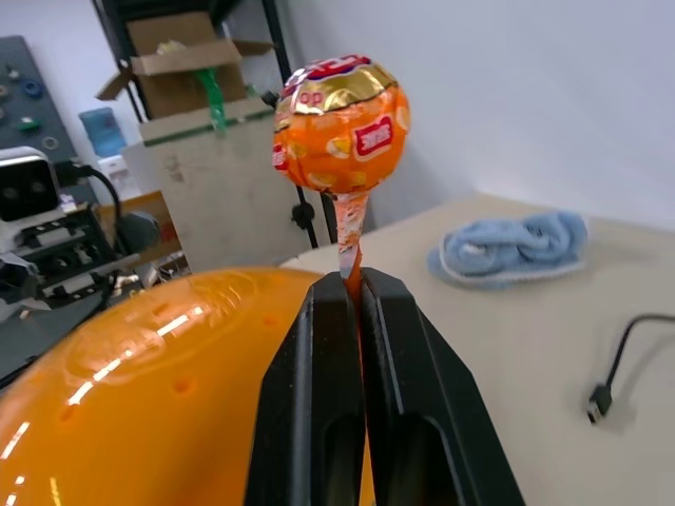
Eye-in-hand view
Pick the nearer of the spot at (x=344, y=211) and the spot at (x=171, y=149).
The spot at (x=344, y=211).
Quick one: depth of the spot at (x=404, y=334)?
70 mm.
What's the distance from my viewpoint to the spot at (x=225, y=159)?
977 mm.
